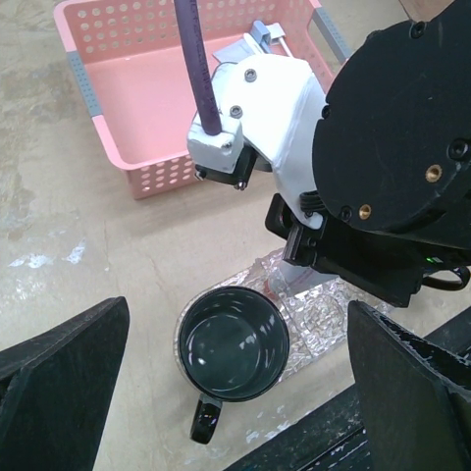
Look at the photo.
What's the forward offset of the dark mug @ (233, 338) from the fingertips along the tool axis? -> approximately 0.122 meters
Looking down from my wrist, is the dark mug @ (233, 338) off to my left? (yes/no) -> yes
